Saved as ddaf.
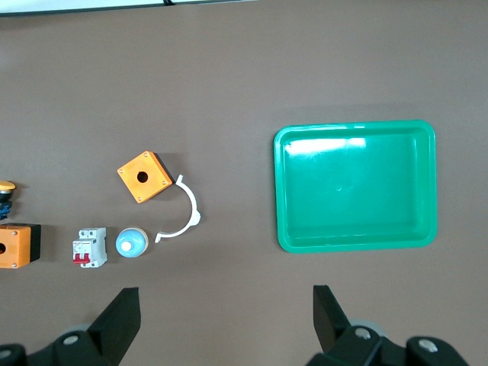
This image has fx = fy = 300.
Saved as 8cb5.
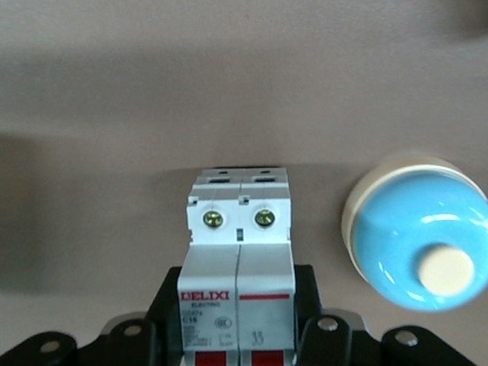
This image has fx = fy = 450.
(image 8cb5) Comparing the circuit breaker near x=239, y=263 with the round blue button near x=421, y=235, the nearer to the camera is the circuit breaker.
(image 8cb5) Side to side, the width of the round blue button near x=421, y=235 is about 0.06 m.
